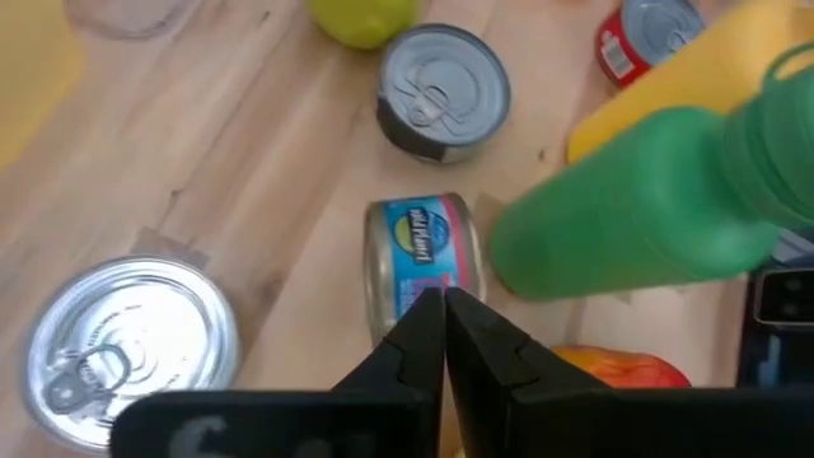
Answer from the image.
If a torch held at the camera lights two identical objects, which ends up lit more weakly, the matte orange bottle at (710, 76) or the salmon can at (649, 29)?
the salmon can

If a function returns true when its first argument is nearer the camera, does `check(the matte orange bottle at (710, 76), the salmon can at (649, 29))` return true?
yes

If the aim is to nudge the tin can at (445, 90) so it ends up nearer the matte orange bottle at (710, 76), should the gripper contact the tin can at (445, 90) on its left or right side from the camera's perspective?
left

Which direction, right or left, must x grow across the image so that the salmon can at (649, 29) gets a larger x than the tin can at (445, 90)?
right

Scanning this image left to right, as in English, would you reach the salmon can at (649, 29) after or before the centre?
after

